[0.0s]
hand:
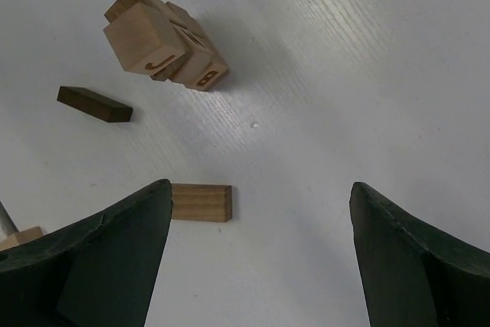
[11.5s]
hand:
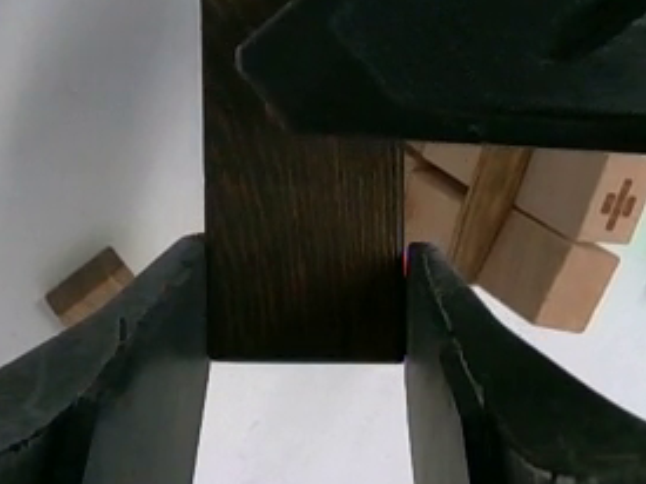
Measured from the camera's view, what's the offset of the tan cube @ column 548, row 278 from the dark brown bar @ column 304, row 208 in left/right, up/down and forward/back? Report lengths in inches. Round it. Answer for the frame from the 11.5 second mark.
3 to the right, 1 down and 6 forward
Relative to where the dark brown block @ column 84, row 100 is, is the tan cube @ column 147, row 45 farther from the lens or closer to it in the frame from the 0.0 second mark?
closer
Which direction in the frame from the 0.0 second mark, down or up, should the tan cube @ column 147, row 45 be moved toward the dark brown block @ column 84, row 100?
down
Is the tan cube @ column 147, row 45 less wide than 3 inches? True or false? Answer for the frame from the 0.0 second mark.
True
